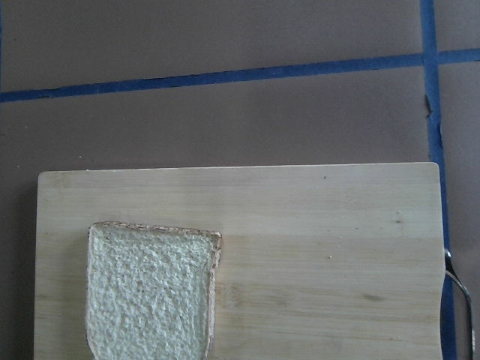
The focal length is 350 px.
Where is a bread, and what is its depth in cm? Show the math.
Location: (151, 274)
Endpoints: (87, 289), (214, 298)
Size in pixels = √((214 - 87)² + (298 - 289)²) = 127 px
Actual size ≈ 10.4 cm
Distance = focal length · actual size / size in pixels = 350 · 10.4 / 127 = 28.7 cm
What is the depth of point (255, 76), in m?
0.299
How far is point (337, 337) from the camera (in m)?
0.255
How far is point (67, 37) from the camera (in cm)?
33.6
